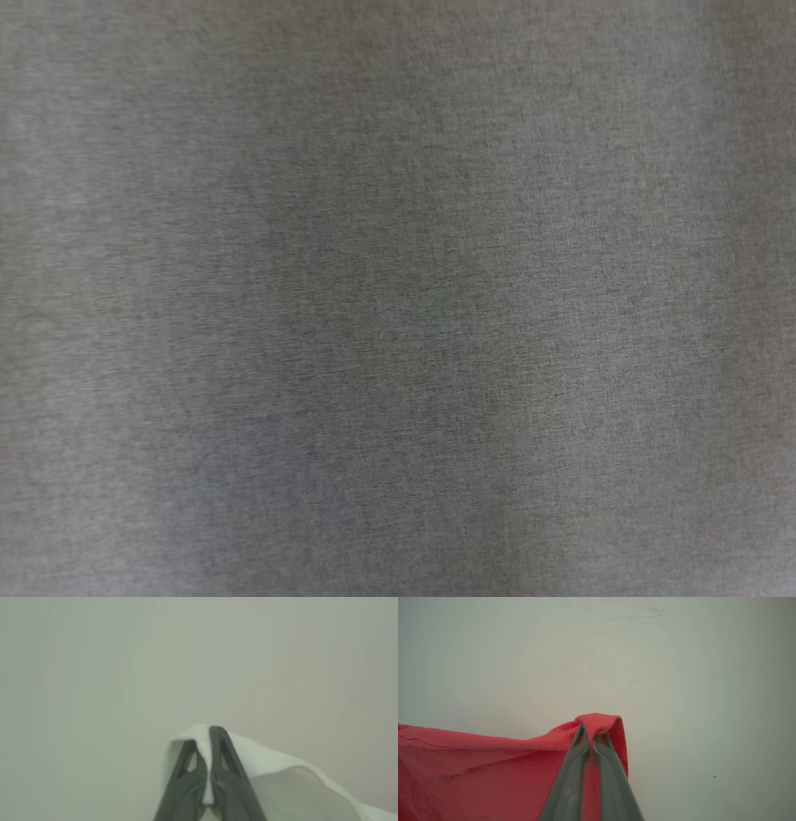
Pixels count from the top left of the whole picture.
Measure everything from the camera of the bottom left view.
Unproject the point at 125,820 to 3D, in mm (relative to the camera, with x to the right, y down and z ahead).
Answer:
(-74, 112, 275)

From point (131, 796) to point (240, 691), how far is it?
17.0 cm

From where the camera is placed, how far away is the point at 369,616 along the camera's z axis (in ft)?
1.20

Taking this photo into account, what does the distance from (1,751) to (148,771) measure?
0.13m

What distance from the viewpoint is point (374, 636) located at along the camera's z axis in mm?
369

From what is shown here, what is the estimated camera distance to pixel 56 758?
25.6cm

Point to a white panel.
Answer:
(323, 819)

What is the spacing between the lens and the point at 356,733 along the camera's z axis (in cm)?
37.6

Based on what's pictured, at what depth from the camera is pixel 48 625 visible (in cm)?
28.2

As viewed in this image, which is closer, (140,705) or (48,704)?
(48,704)

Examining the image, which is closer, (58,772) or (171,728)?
(58,772)

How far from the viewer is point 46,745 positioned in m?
0.25

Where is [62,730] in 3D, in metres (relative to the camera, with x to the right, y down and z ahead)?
(-0.126, 0.020, 0.258)

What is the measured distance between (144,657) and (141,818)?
0.555 feet

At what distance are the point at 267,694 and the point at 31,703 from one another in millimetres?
253

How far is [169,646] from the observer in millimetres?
312

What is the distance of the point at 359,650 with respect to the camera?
0.37m

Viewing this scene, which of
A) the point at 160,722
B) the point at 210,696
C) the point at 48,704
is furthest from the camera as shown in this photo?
the point at 210,696
